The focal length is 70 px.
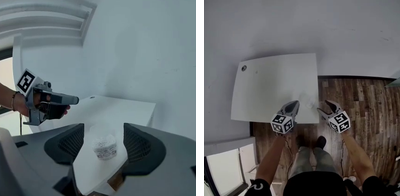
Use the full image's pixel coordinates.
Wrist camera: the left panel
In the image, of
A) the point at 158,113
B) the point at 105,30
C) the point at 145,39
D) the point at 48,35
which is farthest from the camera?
the point at 48,35

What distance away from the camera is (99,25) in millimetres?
553

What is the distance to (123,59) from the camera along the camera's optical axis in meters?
0.54

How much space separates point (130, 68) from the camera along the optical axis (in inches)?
20.35

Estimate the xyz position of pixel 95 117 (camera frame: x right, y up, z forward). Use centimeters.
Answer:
(-1.9, -12.5, 45.8)

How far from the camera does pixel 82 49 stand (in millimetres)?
934

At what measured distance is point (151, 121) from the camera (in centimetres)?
37.9

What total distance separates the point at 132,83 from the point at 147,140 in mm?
585

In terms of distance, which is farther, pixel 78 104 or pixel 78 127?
pixel 78 104

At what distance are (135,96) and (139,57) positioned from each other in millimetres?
329

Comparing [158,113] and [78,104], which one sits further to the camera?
[78,104]

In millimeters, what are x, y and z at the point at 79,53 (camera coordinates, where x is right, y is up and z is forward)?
(-295, 658, 928)

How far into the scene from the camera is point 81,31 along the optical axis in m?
0.81

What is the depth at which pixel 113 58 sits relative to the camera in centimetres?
60.3

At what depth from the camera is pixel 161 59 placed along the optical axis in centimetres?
31.2

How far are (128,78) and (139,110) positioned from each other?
307mm

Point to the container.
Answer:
(105, 146)

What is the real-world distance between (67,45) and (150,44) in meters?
1.02
